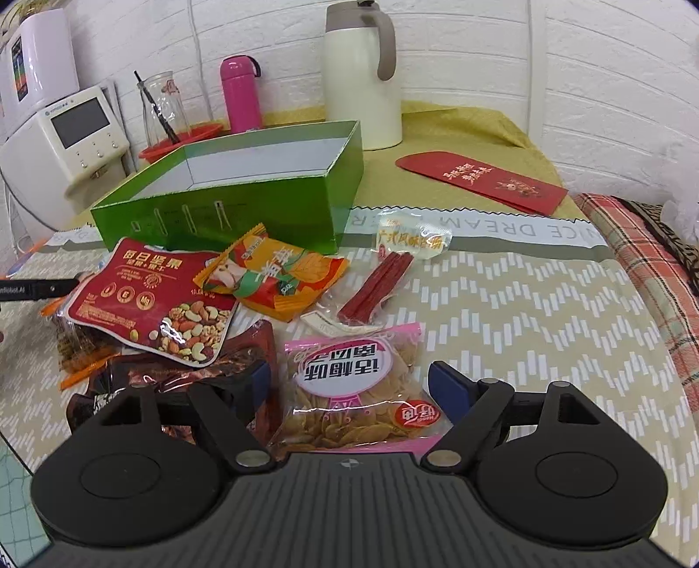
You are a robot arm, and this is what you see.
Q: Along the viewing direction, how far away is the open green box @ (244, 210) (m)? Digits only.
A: 0.248
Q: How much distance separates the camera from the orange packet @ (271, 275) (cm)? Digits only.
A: 22.6
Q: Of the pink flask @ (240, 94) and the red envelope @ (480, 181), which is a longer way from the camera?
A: pink flask
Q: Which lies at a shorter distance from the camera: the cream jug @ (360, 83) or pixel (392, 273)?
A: pixel (392, 273)
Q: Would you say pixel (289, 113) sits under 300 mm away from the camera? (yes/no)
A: no
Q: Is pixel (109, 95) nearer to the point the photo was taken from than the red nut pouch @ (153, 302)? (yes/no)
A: no
